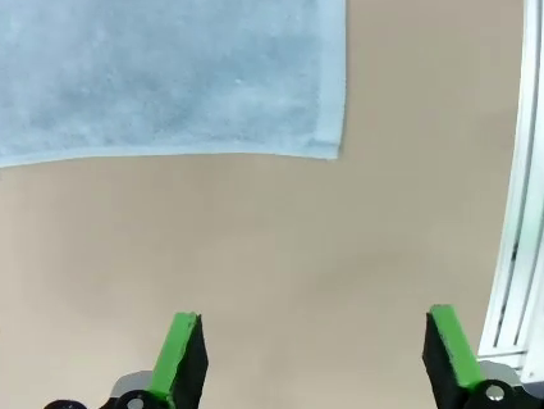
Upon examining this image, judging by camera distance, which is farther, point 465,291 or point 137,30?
point 465,291

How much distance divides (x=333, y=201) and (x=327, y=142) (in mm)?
45

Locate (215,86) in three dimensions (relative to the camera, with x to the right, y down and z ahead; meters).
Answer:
(-0.040, -0.081, 0.314)

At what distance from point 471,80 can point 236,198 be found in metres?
0.19

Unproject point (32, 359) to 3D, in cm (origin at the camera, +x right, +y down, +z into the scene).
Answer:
(-26.3, 16.7, 44.1)

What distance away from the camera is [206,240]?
361 mm

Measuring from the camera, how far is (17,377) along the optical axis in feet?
1.50

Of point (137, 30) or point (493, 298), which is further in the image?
point (493, 298)

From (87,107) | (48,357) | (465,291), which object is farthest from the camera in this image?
(48,357)

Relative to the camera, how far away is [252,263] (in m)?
0.36

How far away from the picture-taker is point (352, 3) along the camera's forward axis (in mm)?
284

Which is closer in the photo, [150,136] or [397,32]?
[397,32]

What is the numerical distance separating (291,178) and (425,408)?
10.65 inches

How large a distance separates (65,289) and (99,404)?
0.15 metres

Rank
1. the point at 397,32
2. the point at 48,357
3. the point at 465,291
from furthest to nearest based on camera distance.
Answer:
1. the point at 48,357
2. the point at 465,291
3. the point at 397,32

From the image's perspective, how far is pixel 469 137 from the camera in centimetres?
31.0

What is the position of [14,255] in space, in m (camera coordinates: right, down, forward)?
(-0.242, 0.048, 0.389)

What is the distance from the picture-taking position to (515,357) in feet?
1.80

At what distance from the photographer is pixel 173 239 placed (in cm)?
36.3

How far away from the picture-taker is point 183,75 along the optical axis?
313mm

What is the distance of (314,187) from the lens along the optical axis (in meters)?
0.34

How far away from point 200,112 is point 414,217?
17.5cm

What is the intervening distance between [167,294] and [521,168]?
38.4 centimetres
